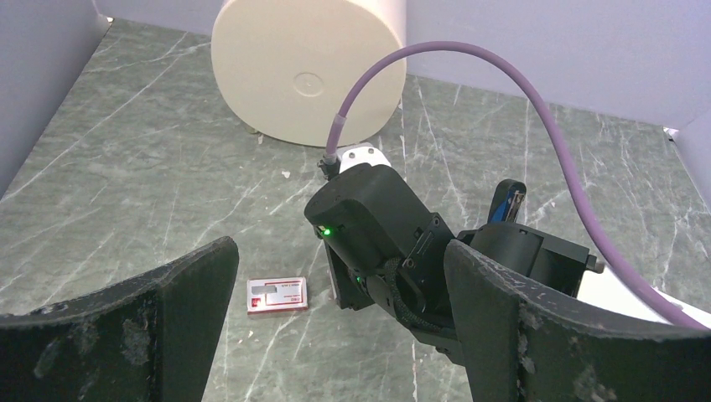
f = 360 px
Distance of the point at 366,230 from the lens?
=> 0.227 meters
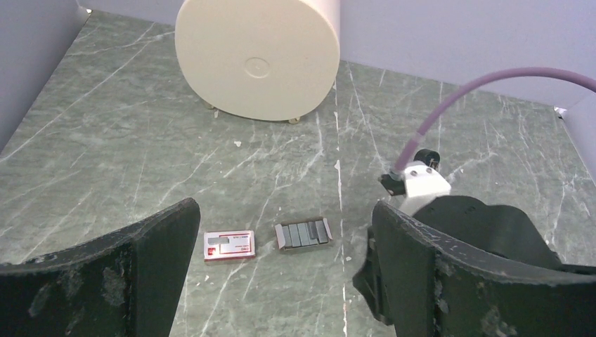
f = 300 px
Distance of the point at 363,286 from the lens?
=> 0.353 meters
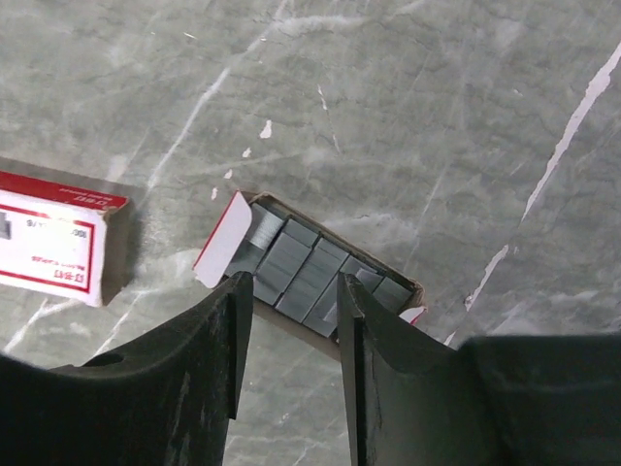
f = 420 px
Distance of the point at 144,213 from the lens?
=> 0.160 meters
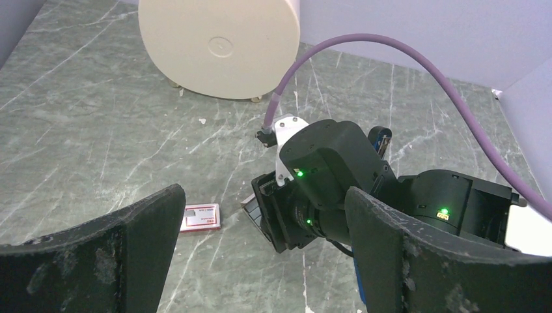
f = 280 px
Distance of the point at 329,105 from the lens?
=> 0.603 meters
